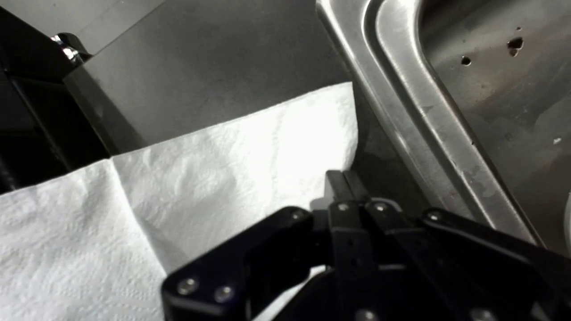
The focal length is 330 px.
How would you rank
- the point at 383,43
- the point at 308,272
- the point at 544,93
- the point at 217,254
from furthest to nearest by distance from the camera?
the point at 544,93 > the point at 383,43 > the point at 308,272 > the point at 217,254

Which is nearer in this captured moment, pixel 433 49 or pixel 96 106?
pixel 96 106

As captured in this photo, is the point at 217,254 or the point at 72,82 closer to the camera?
the point at 217,254

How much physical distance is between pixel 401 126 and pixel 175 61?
16.7cm

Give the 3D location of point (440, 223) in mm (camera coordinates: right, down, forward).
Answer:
(55, 23, 116)

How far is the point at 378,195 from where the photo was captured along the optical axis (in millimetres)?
228

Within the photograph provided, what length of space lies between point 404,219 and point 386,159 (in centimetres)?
10.8

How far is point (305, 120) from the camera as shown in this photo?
0.216m

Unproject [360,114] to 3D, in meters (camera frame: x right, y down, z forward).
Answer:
(0.051, -0.032, 0.224)

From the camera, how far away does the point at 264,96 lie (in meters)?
0.233

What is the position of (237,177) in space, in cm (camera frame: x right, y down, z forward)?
(-3.3, 1.1, 21.6)

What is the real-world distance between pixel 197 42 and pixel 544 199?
364 millimetres

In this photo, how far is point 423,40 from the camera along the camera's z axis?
0.332 meters

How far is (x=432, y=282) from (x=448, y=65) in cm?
30.9

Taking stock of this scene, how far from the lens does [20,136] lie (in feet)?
0.666

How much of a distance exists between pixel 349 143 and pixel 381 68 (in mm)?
56

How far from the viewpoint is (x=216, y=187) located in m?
0.209

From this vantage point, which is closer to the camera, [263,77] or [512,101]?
[263,77]

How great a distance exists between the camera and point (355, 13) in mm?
215

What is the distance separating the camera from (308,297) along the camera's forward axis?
86mm

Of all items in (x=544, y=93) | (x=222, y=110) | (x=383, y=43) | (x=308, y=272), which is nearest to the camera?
(x=308, y=272)

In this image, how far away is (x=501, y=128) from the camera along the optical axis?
13.13 inches
